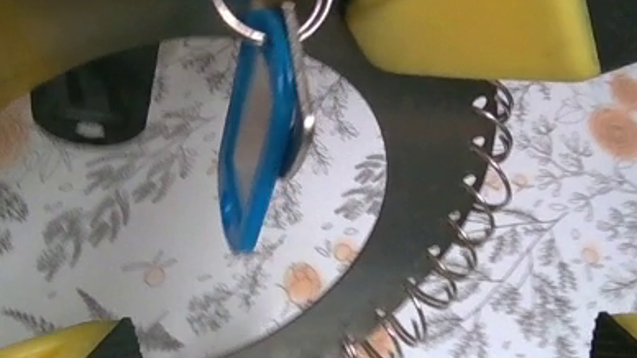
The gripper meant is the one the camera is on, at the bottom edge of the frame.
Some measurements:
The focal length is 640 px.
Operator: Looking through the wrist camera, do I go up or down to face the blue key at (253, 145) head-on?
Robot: up
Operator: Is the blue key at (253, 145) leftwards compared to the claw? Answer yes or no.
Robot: Yes.
